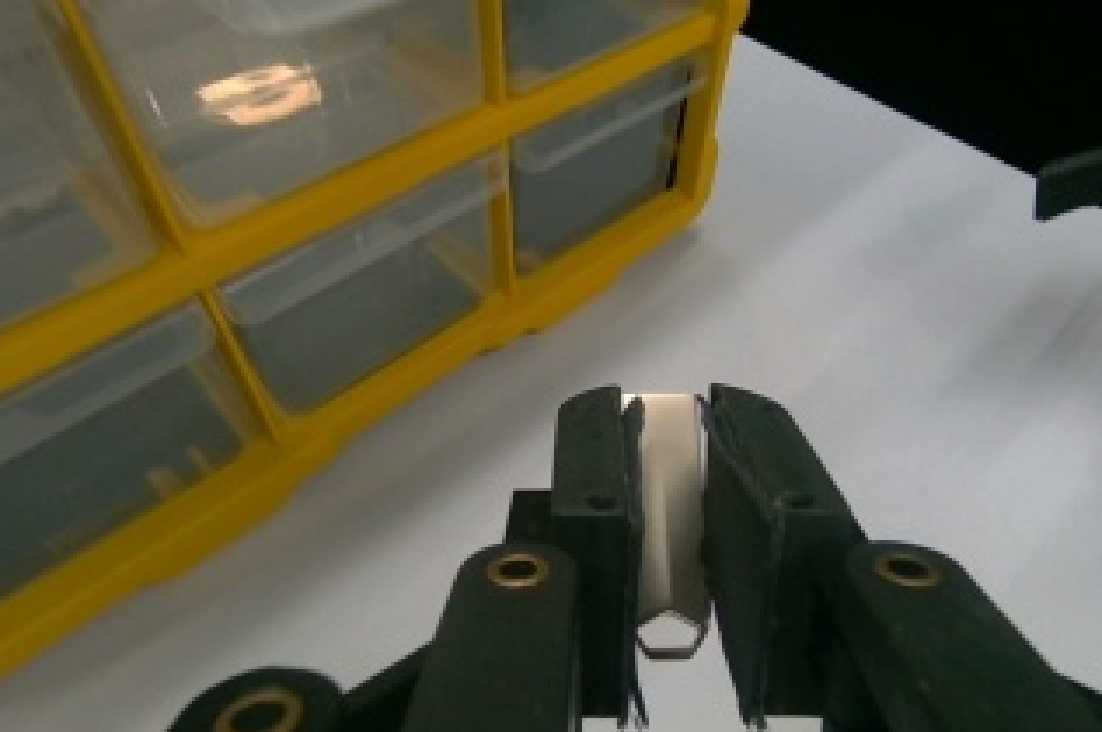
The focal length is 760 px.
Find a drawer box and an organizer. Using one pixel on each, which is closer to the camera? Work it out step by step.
Drawer box: at (346, 301), depth: about 28.4 cm
Organizer: at (224, 203), depth: about 22.3 cm
Compare the depths: 22.3 < 28.4
Closer to the camera: organizer
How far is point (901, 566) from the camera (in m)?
0.071
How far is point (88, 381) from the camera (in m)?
0.215
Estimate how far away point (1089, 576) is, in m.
0.302
